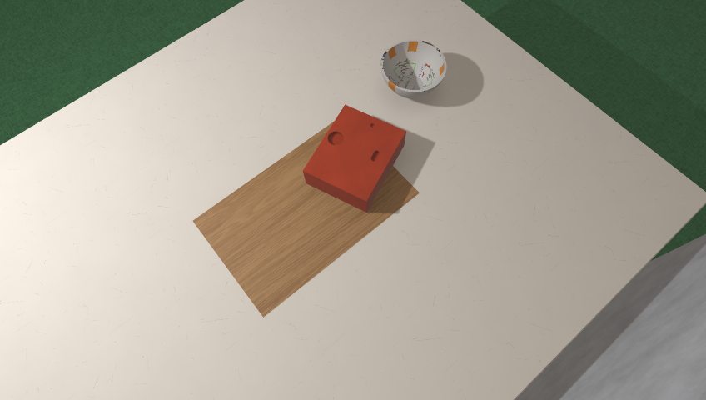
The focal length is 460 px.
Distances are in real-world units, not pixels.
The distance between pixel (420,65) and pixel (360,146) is 9in.
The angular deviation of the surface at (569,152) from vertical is 90 deg.
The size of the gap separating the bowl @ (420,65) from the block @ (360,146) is 3in.
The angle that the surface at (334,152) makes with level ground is 0 deg.
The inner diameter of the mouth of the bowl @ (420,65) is 4in.
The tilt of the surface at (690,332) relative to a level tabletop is 90 deg.
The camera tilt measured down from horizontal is 66 deg.
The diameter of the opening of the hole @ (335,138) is 1in.
